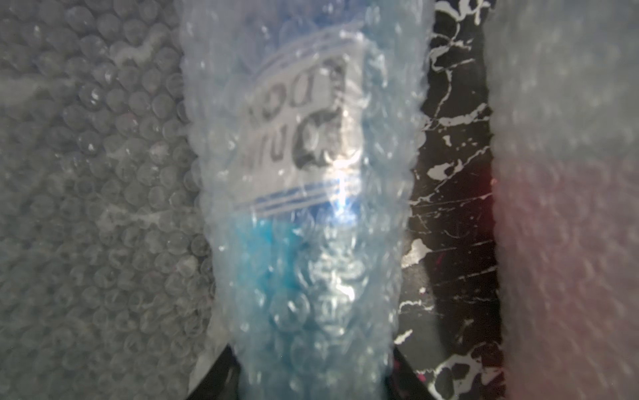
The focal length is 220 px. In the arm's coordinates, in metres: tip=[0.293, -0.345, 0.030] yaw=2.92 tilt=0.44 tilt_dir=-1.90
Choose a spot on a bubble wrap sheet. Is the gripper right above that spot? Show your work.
Bubble wrap sheet: at (562, 54)
Spot straight below the gripper: (310, 301)
Gap right in the picture ~ 0.066 m
Gap up in the picture ~ 0.087 m
Picture right, in the arm's axes = (cos(yaw), sin(yaw)) = (cos(2.92), sin(2.92)) = (-0.976, 0.220)
Picture up, in the arm's axes = (-sin(yaw), cos(yaw)) = (-0.220, -0.976)
Move = gap right * picture right + gap up * picture up = 0.066 * (-0.976, 0.220) + 0.087 * (-0.220, -0.976) = (-0.084, -0.070) m
Goal = tip + move = (0.293, -0.345) + (-0.084, -0.070) = (0.209, -0.415) m
Distance to move = sqrt((-0.084)**2 + (-0.070)**2) = 0.109 m
Lined up (within 0.02 m)? 0.109 >= 0.02, so no
